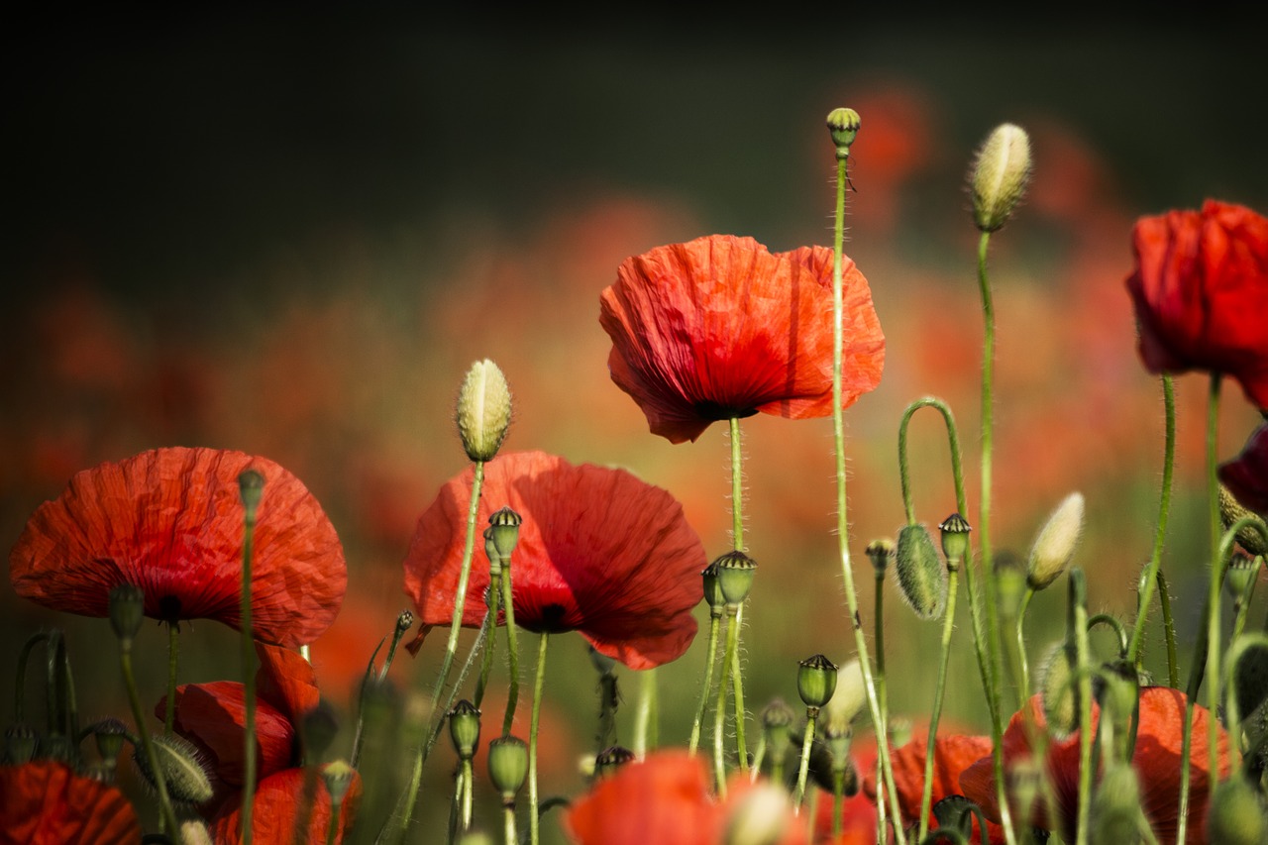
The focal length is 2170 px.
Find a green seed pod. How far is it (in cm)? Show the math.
Pixel: (1000, 176)
Endpoints: (986, 231), (1012, 125)
Size in the image = sqrt((1012 - 986)^2 + (231 - 125)^2) = 109 px
True size ≈ 2.2 cm
Depth = focal length * true size / size in the image = 2170 * 2.2 / 109 = 43.8 cm
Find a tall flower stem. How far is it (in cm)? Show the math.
Pixel: (843, 513)
Endpoints: (838, 153), (899, 843)
Size in the image = sqrt((899 - 838)^2 + (843 - 153)^2) = 693 px
True size ≈ 14.2 cm
Depth = focal length * true size / size in the image = 2170 * 14.2 / 693 = 44.5 cm
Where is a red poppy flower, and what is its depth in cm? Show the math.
Pixel: (184, 543)
Endpoints: (24, 531), (341, 559)
Size in the image = sqrt((341 - 24)^2 + (559 - 531)^2) = 318 px
True size ≈ 6.8 cm
Depth = focal length * true size / size in the image = 2170 * 6.8 / 318 = 46.4 cm
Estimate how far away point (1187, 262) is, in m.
0.408
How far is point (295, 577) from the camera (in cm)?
47.0
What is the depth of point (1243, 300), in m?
0.408
